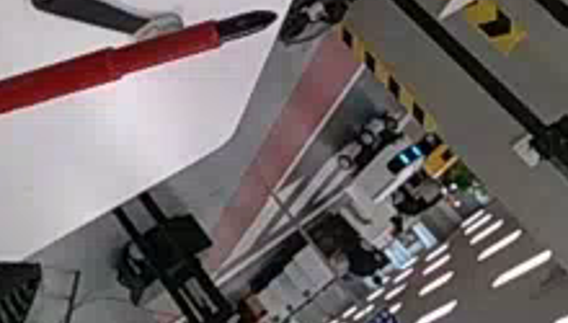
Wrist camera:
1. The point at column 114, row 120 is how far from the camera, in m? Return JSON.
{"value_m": 0.646}
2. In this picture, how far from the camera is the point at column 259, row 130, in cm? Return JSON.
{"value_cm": 419.1}
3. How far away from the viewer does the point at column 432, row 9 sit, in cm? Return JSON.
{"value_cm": 259.2}
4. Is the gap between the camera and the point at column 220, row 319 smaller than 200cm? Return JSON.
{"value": true}
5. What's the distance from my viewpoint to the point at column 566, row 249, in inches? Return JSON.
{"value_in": 105.5}
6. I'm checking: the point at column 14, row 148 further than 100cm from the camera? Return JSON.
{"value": false}
